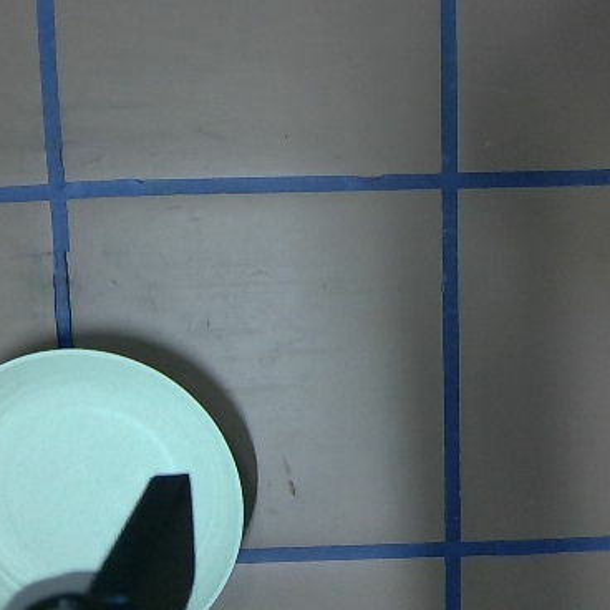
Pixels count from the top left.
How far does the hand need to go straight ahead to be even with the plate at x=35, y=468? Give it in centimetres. 30.9
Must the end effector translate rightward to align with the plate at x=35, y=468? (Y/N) N.
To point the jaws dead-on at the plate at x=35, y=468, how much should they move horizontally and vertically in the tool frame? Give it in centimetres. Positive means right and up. [-21.8, -13.5]
